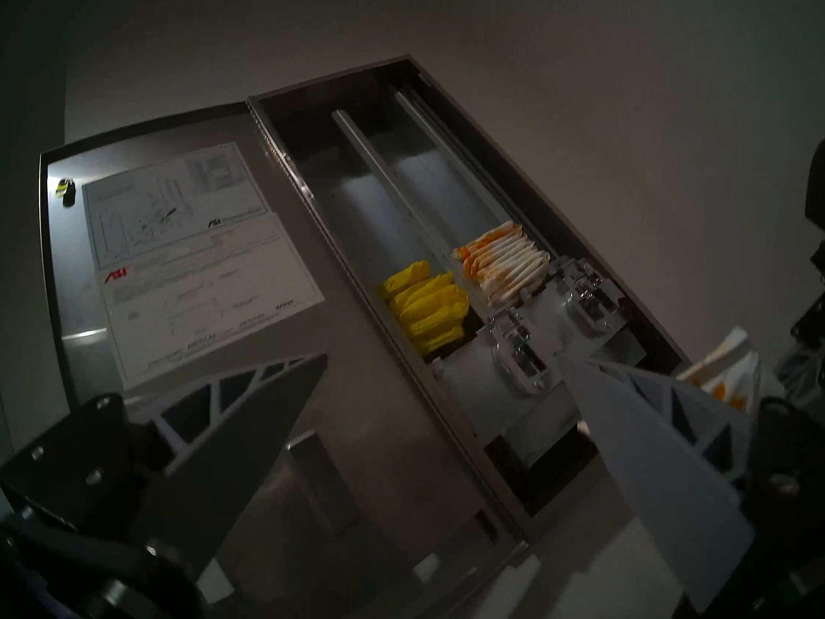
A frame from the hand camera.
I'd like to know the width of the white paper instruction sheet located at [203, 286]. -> 20.2 centimeters wide.
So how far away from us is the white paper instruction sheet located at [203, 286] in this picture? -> Depth: 35.4 centimeters.
